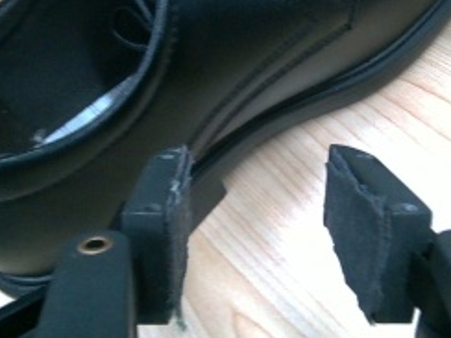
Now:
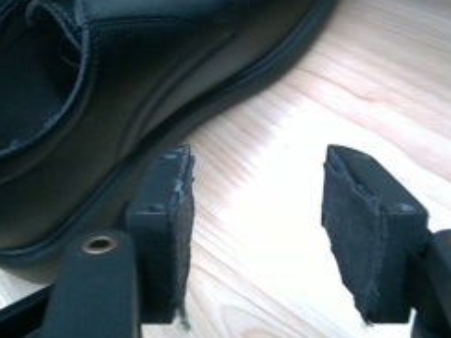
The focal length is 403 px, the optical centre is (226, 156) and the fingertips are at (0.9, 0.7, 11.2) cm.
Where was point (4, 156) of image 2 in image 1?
[26, 161]
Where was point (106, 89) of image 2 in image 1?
[178, 80]
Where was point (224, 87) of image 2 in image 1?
[313, 93]
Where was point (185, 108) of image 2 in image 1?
[264, 114]
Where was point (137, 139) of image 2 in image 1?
[204, 151]
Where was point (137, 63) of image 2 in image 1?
[225, 49]
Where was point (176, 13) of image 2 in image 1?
out of view
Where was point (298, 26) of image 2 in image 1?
[415, 26]
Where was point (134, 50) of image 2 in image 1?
[224, 30]
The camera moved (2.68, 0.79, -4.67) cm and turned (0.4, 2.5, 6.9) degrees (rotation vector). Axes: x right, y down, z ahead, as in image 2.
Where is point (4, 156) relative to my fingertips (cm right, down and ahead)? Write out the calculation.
Same point in image 1: (26, 161)
Lens distortion: small
Corrected for the turn = (26, 161) rotated by (-0.4, -2.5, -6.9) degrees = (6, 190)
Shift in y = 190 - 156 = 34 px
Pixels from centre = 190 - 156 = 34 px
Depth = (focal length * move down - pixels from centre * move ahead) / shift = (403 * 0.79 - 34 * (-4.67)) / 34 = (318.37 - (-158.78)) / 34 = 477.15 / 34 = 14.0 cm
Right of the camera = (x - centre x) * depth / focal length = (4 - 226) * 14.0 / 403 = -7.7 cm
Down from the camera = (y - centre y) * depth / focal length = (156 - 156) * 14.0 / 403 = 0.0 cm
Offset = (right, down, depth) - fingertips = (-7.7, 0.0, 14.0) - (0.9, 0.7, 11.2) = (-8.6, -0.7, 2.8) cm
If I closed now, would that point be between the fingertips? no
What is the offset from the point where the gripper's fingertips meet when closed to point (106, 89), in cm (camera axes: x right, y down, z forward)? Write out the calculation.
Same point in image 1: (178, 80)
Lens distortion: small
Corrected for the turn = (178, 80) rotated by (-0.4, -2.5, -6.9) degrees = (151, 90)
Shift in x = 151 - 106 = 45 px
Pixels from centre = 151 - 226 = -75 px
Depth = (focal length * move right - pixels from centre * move ahead) / shift = (403 * 2.68 - (-75) * (-4.67)) / 45 = (1080.04 - 350.25) / 45 = 729.79 / 45 = 16.2 cm
Right of the camera = (x - centre x) * depth / focal length = (106 - 226) * 16.2 / 403 = -4.8 cm
Down from the camera = (y - centre y) * depth / focal length = (89 - 156) * 16.2 / 403 = -2.7 cm
Offset = (right, down, depth) - fingertips = (-4.8, -2.7, 16.2) - (0.9, 0.7, 11.2) = (-5.7, -3.4, 5.0) cm
If I closed now, would that point be between the fingertips? no
